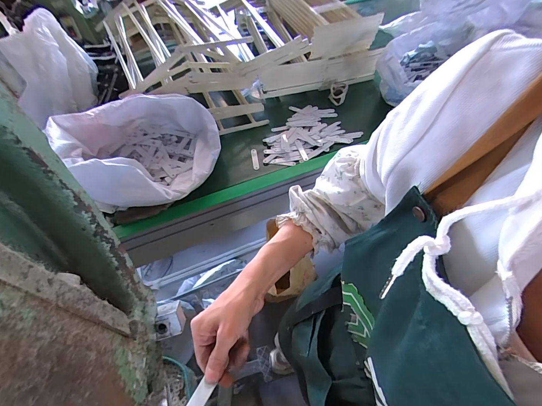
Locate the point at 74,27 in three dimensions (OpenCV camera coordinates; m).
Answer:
(-1.098, -0.980, 1.495)

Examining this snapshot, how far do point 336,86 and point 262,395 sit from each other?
126.7 cm

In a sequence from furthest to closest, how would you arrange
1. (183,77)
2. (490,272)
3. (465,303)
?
(183,77) → (490,272) → (465,303)

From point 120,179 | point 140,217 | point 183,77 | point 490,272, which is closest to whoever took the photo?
point 490,272

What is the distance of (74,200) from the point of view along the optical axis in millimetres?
154

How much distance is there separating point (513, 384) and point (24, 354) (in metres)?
0.231

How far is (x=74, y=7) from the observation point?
147.7 centimetres

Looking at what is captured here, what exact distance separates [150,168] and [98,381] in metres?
0.705

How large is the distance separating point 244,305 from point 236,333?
0.101 feet

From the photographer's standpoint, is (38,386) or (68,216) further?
(68,216)

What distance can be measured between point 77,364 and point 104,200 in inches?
21.54

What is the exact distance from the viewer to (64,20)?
4.866ft

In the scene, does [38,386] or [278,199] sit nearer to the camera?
[38,386]

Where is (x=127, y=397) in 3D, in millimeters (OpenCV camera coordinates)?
(-73, 98, 136)

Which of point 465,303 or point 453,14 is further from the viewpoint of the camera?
point 453,14

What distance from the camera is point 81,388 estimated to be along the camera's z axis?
10.7 cm

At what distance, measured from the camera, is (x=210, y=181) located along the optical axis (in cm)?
81.8

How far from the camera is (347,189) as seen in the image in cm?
34.1

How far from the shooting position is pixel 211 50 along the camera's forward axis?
0.799 metres

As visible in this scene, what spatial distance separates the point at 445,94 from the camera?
18.4 centimetres

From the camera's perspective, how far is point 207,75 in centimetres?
83.8

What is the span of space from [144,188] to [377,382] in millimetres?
554

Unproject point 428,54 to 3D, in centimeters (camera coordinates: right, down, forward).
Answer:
(53.1, -50.4, 90.6)
